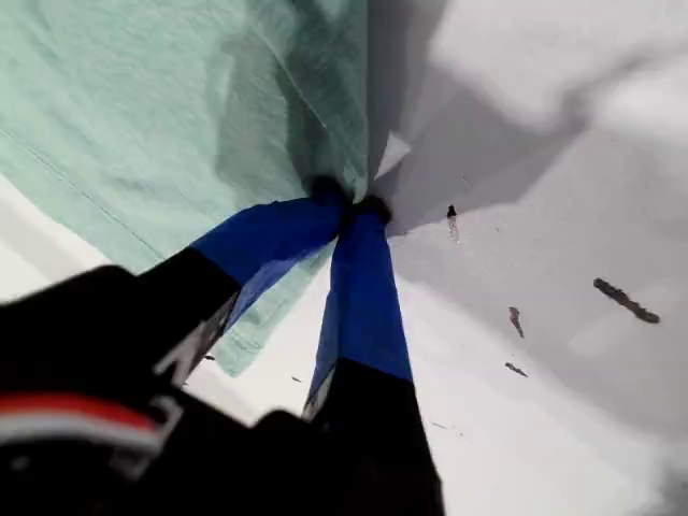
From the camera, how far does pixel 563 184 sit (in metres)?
0.098

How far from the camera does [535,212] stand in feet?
0.343

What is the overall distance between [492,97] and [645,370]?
7.1cm

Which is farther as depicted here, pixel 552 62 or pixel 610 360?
pixel 610 360

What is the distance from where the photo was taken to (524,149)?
100 millimetres

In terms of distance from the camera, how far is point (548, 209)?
103mm

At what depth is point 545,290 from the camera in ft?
0.383

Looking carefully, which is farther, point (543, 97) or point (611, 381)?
point (611, 381)

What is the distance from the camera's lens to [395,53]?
3.97 inches

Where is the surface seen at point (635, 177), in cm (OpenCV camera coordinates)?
(5.1, -1.4, 9.2)

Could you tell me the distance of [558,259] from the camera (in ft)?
0.360

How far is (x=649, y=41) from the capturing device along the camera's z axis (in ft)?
0.262

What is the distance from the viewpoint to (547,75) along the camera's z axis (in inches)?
3.47

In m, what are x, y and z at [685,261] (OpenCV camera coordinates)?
(0.063, 0.001, 0.098)

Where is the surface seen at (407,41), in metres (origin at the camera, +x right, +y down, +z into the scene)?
(0.012, -0.040, 0.098)

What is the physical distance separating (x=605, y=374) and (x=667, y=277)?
3.3 cm

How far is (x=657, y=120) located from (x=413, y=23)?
0.044m

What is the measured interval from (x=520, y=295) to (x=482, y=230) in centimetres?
1.9

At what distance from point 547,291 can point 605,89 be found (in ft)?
0.153

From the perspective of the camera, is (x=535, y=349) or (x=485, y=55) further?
(x=535, y=349)
